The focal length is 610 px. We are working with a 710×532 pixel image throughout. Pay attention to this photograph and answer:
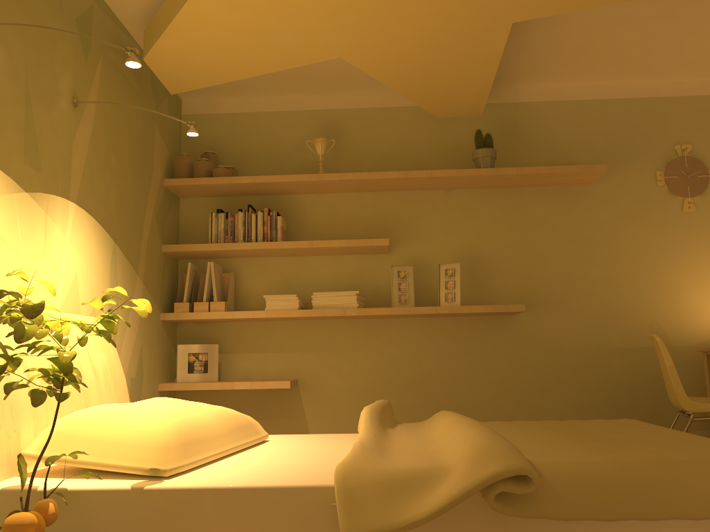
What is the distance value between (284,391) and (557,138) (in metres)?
2.33

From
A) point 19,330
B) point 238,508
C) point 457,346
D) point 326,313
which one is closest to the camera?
point 19,330

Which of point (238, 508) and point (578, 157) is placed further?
point (578, 157)

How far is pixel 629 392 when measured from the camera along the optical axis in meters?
3.66

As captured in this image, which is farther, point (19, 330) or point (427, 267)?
point (427, 267)

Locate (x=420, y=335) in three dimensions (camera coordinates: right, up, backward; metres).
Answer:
(0.40, -0.43, -3.76)

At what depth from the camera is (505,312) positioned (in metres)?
3.47

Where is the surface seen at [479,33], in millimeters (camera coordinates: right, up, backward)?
(569, 1064, -2811)

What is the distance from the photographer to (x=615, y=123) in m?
3.90

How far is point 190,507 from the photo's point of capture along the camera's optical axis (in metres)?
1.56

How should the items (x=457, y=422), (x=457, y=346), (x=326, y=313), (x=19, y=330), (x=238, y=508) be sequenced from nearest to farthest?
(x=19, y=330)
(x=238, y=508)
(x=457, y=422)
(x=326, y=313)
(x=457, y=346)

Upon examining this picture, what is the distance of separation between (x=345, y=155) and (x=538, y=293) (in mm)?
1485

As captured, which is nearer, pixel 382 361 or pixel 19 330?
pixel 19 330

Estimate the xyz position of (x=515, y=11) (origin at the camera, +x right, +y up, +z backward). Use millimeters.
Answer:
(688, 1092, -2635)

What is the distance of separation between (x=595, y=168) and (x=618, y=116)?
1.94 feet

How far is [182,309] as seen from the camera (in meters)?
3.57

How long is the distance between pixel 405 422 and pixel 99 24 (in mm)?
2677

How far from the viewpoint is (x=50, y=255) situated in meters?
2.38

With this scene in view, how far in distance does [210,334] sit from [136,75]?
1.56 m

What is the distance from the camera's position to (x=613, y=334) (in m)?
3.71

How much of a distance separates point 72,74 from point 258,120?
153cm

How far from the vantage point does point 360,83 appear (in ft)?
12.7

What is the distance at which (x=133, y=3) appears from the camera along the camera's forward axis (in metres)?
2.94
